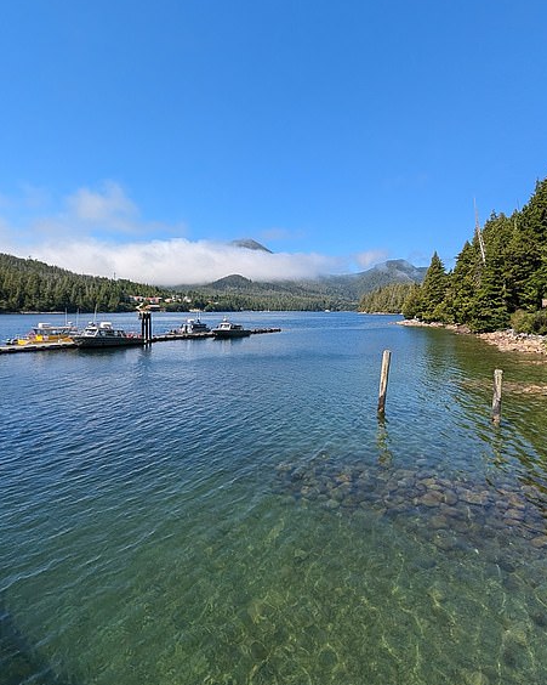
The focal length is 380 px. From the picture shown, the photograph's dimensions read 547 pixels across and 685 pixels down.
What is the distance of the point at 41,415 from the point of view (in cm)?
2250

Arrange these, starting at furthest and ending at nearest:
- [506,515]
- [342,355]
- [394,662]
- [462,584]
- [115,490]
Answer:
[342,355] → [115,490] → [506,515] → [462,584] → [394,662]

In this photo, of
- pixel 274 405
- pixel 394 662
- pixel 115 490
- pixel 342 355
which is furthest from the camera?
pixel 342 355

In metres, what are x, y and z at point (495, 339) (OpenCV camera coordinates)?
(33.34, -0.70, 56.13)

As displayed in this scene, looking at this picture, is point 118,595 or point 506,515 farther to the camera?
point 506,515

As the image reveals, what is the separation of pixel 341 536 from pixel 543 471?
28.9 ft

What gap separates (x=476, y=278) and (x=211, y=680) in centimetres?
7569

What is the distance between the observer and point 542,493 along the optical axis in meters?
12.5

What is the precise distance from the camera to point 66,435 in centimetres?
1904

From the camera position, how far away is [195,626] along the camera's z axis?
785 cm

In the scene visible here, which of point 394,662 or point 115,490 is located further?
point 115,490

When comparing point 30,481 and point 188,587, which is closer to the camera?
point 188,587

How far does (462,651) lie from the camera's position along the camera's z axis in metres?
7.00

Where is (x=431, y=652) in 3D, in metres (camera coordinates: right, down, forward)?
(2.75, 5.30, 7.00)

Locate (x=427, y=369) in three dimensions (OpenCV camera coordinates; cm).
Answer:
(1520, 249, 3731)

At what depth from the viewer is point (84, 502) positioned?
12668 mm

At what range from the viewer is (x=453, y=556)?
9.50 meters

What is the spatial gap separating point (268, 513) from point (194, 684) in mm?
5236

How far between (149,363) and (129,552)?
1454 inches

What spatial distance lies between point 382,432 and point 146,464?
10.8 metres

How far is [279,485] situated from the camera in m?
13.5

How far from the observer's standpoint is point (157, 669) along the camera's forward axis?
22.9 ft

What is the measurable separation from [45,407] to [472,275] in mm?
72245
